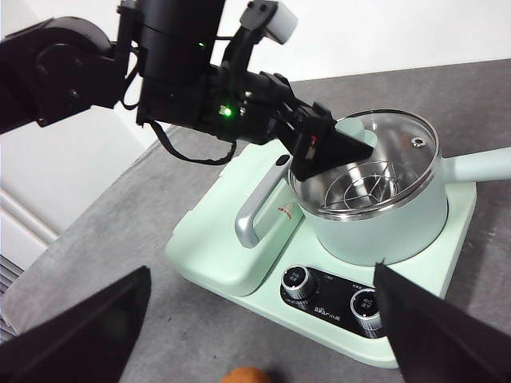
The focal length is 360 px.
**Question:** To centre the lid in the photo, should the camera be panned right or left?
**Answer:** right

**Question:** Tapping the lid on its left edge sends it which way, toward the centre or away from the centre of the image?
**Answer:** away from the centre

